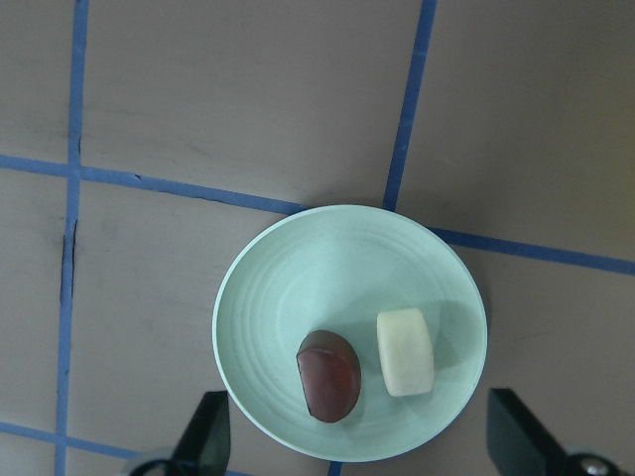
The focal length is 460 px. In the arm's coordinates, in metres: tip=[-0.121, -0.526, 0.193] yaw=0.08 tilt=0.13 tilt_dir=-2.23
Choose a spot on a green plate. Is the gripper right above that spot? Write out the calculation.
Green plate: pixel (331, 267)
Spot straight below the gripper: (358, 265)
Error right in the picture ≈ -0.020 m
Error up in the picture ≈ -0.002 m
Picture right, in the arm's axes = (cos(yaw), sin(yaw)) = (cos(0.08), sin(0.08)) = (0.997, 0.080)
Picture up, in the arm's axes = (-sin(yaw), cos(yaw)) = (-0.080, 0.997)
Move = error right × picture right + error up × picture up = -0.020 × (0.997, 0.080) + (-0.002) × (-0.080, 0.997) = (-0.020, -0.004) m
New position = tip + move = (-0.121, -0.526) + (-0.020, -0.004) = (-0.141, -0.530) m
Length of the move = √((-0.020)² + (-0.004)²) = 0.02040 m
Lined up (within 0.02 m)? 0.02040 ≥ 0.02, so no
